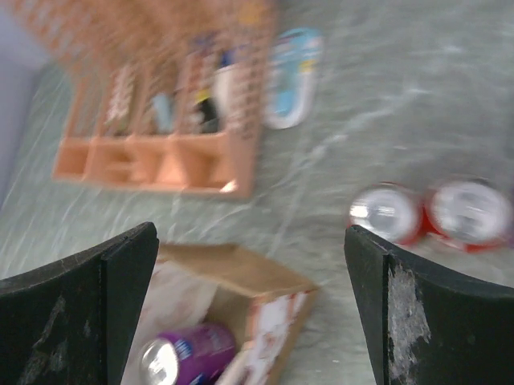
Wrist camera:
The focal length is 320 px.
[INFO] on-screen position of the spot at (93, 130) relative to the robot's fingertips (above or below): above
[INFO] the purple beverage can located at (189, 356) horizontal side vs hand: left
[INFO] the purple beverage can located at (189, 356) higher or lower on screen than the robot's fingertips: lower
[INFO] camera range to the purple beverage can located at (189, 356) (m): 0.331
